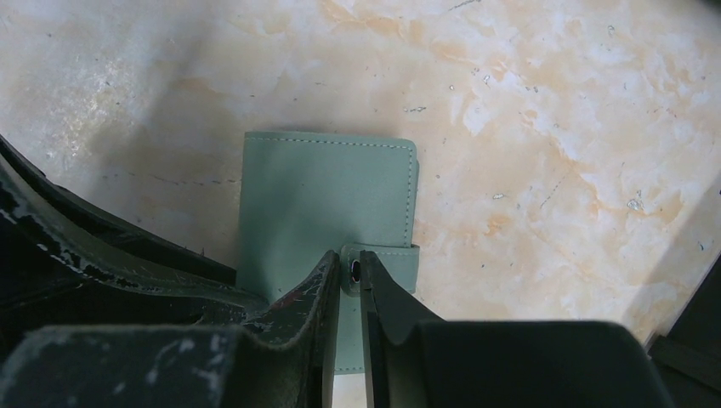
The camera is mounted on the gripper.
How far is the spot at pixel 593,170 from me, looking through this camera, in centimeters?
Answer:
19.9 centimeters
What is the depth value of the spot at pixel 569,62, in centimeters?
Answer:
19.0 centimeters
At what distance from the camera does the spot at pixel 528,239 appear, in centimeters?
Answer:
19.5 centimeters
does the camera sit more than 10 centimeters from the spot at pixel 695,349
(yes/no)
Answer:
Yes
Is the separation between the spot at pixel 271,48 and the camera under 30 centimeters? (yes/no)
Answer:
Yes
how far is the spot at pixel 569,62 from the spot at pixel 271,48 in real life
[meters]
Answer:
0.151 meters
